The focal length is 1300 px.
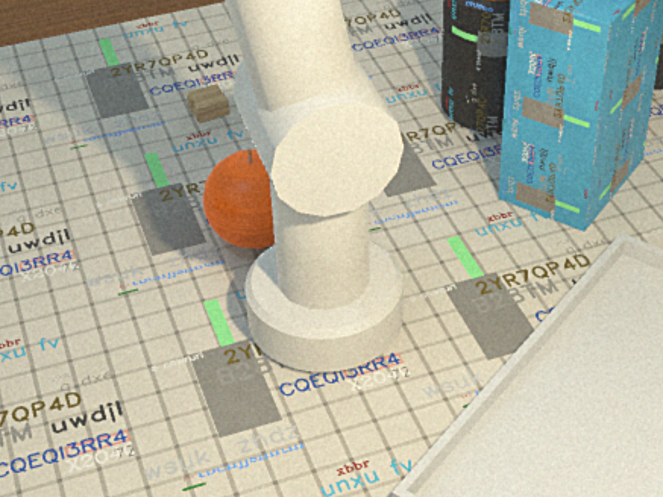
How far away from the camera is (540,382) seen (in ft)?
2.413

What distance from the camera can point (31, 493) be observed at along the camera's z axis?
69.4 centimetres

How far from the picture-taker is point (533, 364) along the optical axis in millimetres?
746

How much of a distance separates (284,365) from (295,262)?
6.9 cm

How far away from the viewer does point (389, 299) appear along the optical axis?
745mm

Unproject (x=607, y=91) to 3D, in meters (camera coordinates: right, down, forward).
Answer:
(0.166, -0.094, 0.773)

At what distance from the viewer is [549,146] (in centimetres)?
81.1

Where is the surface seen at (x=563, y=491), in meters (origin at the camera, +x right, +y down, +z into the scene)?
(0.121, 0.127, 0.678)

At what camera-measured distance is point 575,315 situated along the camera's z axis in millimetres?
775

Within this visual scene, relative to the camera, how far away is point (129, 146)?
0.923m

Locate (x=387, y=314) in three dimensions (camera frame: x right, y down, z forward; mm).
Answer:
(32, 38, 741)

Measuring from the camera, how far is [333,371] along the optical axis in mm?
752

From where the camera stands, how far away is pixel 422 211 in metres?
0.858
